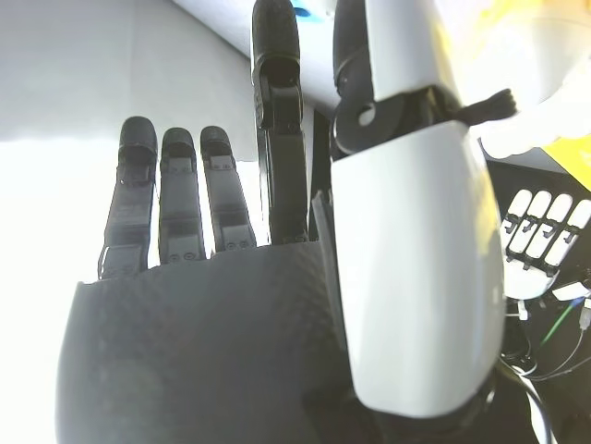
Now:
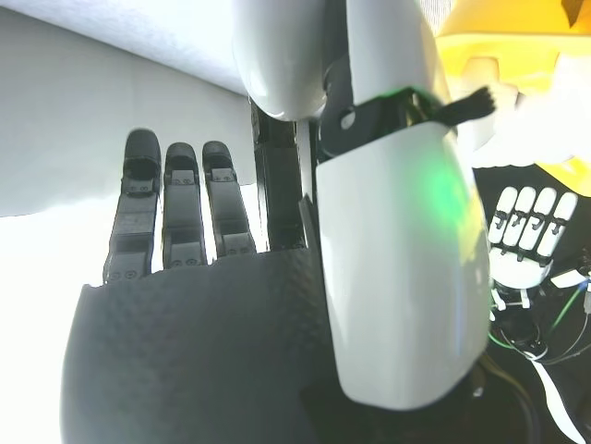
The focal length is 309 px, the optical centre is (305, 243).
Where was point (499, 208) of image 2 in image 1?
[510, 211]
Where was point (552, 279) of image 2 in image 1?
[554, 291]
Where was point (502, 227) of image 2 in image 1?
[512, 231]
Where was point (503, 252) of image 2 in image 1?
[509, 259]
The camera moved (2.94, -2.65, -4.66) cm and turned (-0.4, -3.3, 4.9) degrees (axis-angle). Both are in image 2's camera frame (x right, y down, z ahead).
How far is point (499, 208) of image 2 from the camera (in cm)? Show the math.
Match in image 1: (510, 211)
Lens distortion: small
With the camera's turn undone = (510, 211) rotated by (0.4, 3.3, -4.9) degrees = (533, 189)
Disparity in x = 533 − 499 = 34 px
Pixels from centre = 533 − 305 = 228 px
Depth = (focal length × move right − pixels from centre × move ahead) / disparity = (309 × 2.94 − 228 × (-4.66)) / 34 = (908.46 − (-1062.48)) / 34 = 1970.94 / 34 = 58.0 cm
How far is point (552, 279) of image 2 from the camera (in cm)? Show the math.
Match in image 1: (554, 291)
Lens distortion: too large to triangulate
Depth ≈ 57.2 cm
